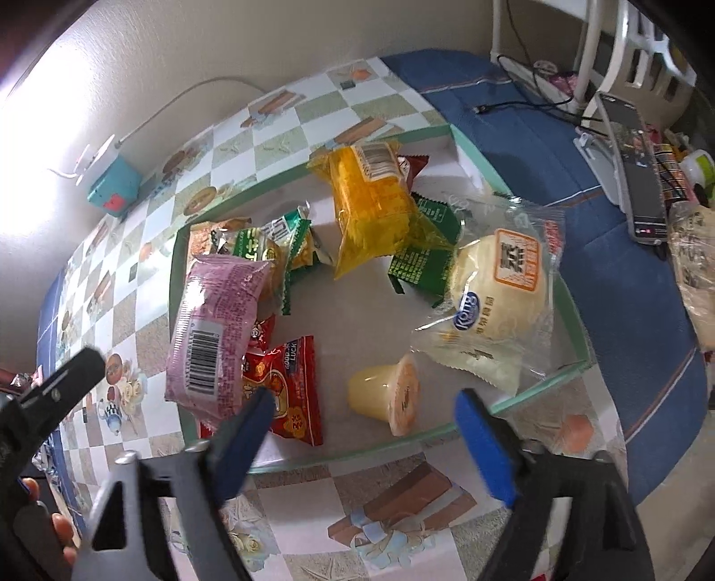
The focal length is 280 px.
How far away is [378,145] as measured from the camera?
15.8 centimetres

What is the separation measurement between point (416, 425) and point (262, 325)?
0.419 feet

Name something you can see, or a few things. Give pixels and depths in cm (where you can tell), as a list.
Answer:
- red packets [285, 389]: 16.9 cm
- blue cloth [626, 286]

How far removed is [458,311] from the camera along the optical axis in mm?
126

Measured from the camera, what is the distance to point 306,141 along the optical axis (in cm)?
26.5

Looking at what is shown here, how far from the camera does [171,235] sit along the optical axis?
0.271m

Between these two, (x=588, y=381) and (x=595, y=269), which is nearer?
(x=588, y=381)

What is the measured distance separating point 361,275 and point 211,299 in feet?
0.363

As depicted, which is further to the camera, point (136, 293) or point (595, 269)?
point (136, 293)

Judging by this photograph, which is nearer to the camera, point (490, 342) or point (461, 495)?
point (490, 342)

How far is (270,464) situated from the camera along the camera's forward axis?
0.580 ft

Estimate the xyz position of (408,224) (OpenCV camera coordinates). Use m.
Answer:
(0.025, -0.050, 0.143)

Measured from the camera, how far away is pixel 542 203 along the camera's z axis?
0.647 ft

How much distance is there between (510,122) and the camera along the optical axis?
0.231m

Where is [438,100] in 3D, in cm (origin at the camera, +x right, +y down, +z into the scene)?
(9.5, -26.6, 25.5)

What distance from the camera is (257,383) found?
16.5 cm

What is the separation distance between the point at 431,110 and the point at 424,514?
38.9 cm
